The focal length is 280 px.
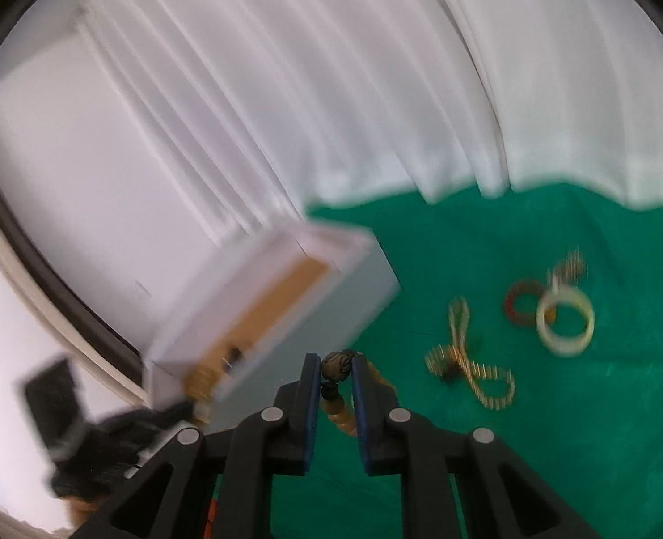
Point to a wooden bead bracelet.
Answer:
[336,367]

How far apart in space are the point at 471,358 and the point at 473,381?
3.1 centimetres

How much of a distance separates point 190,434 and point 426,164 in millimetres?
576

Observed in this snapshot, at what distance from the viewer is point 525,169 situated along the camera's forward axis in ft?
1.298

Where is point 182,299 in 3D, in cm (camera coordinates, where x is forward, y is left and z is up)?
(102.7, 62.5, -11.5)

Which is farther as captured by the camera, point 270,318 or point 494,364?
point 270,318

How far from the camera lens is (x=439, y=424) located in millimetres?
236

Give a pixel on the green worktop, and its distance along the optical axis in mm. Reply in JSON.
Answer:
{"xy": [532, 448], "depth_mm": 159}

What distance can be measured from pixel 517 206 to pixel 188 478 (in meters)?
0.526

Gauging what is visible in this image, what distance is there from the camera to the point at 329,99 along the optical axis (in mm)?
549

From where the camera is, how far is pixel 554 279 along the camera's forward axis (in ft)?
0.871

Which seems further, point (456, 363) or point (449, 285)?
point (449, 285)

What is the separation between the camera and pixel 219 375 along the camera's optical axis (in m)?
0.499

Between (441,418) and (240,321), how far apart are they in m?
0.485

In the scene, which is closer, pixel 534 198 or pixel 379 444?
pixel 379 444

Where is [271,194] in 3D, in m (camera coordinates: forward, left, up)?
(0.937, 0.213, 0.268)

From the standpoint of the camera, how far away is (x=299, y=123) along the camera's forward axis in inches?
26.14

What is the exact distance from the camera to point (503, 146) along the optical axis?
39.8cm

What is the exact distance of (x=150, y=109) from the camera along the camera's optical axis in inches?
29.76
